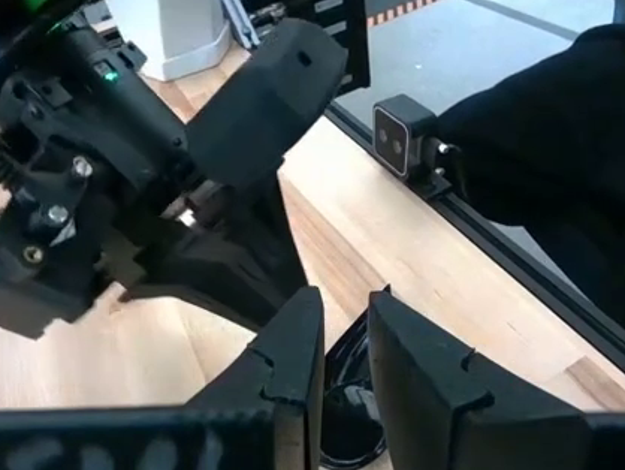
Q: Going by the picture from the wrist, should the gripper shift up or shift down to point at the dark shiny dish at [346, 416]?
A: Down.
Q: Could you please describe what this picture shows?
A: A gripper's dark jaws are over a shiny black object on a light wooden worktop, with another black robotic arm to the left and a small boxy device at the table's edge.
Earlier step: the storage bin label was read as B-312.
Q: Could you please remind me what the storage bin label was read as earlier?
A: The storage bin label was read as B-312.
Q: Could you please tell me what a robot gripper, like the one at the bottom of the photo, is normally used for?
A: It is normally used for grasping and holding objects.
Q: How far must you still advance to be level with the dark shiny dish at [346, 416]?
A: 0.093 m.
